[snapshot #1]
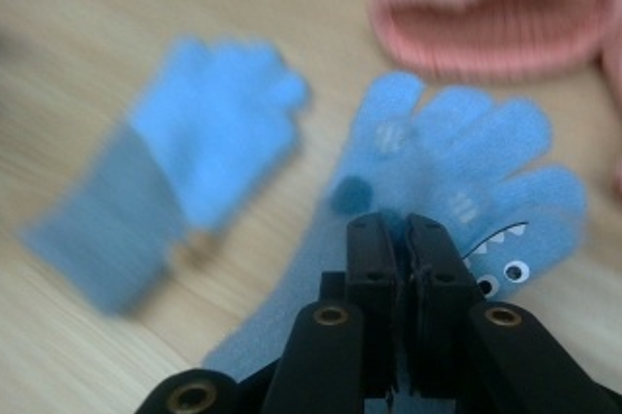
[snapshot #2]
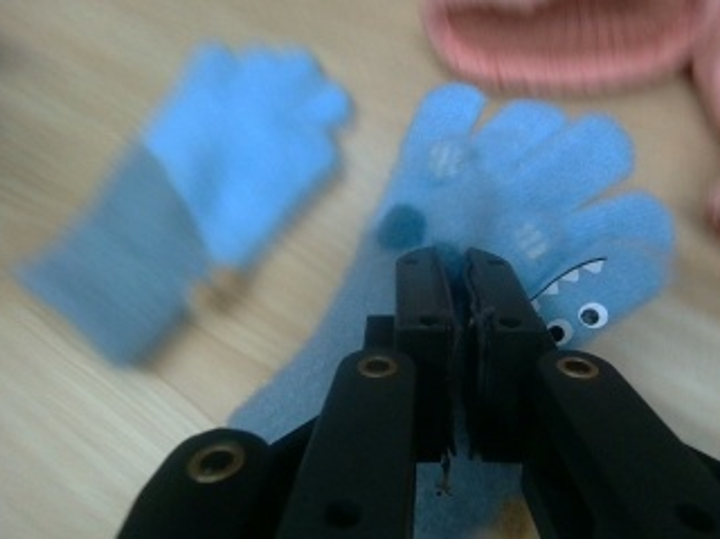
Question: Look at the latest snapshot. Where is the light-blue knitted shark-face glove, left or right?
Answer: left

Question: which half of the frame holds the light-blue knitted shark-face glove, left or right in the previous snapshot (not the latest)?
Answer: left

